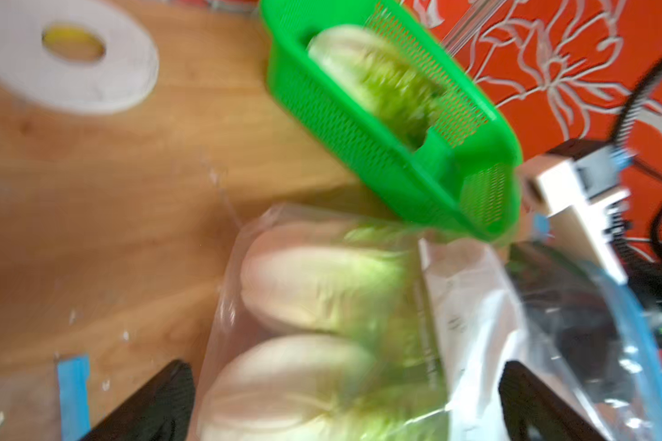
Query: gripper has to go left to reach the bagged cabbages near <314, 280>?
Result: yes
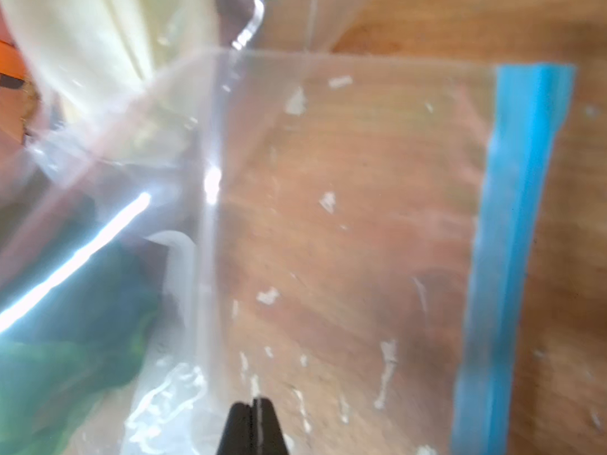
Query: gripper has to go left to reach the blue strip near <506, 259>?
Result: no
